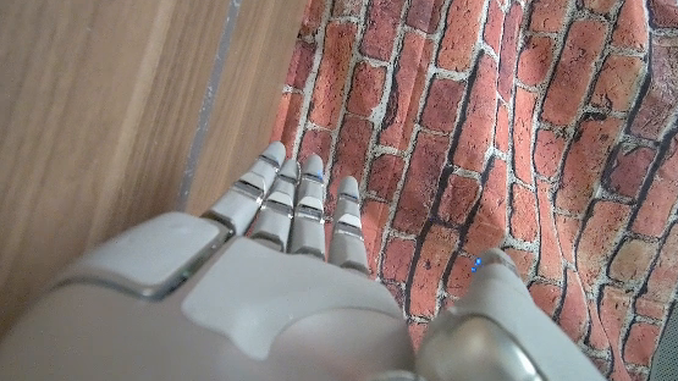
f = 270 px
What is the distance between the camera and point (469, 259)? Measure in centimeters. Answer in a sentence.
It's roughly 53.4cm from the lens.

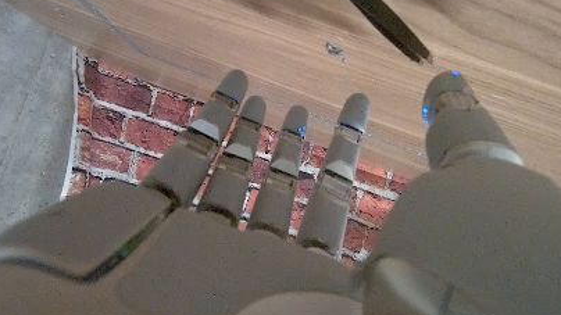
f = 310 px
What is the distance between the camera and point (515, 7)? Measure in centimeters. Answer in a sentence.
It's roughly 12.4cm from the lens.

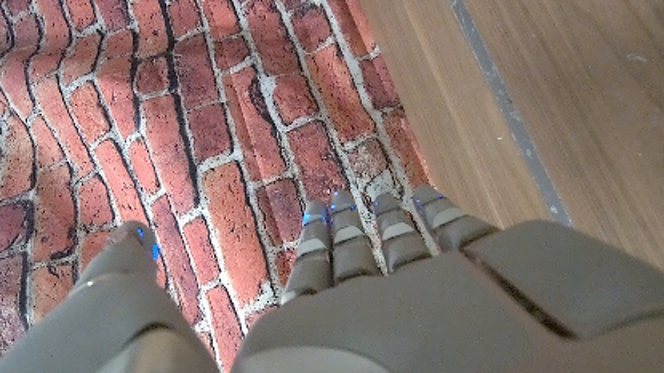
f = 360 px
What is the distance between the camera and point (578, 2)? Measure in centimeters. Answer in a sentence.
It's roughly 17.1cm from the lens.

